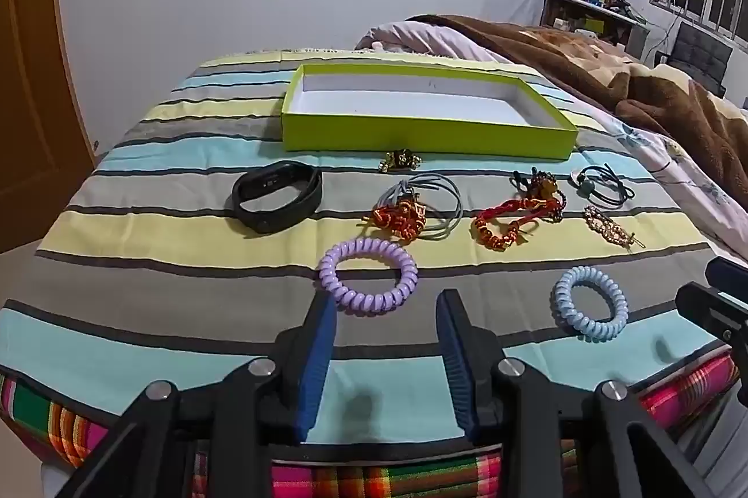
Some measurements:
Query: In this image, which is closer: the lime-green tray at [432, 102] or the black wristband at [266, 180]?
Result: The black wristband is closer to the camera.
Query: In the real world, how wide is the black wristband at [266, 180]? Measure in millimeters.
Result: 65 millimeters, roughly.
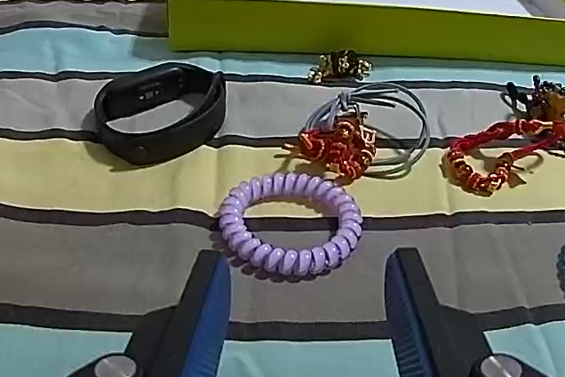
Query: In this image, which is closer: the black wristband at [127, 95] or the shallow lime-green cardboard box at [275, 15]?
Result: The black wristband is closer to the camera.
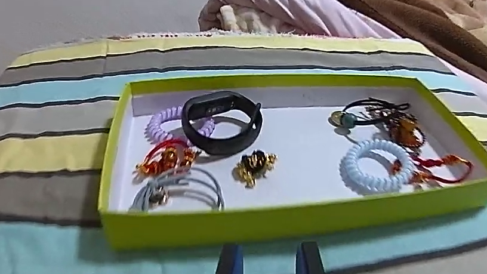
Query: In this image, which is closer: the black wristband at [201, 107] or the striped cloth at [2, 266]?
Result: The striped cloth is closer to the camera.
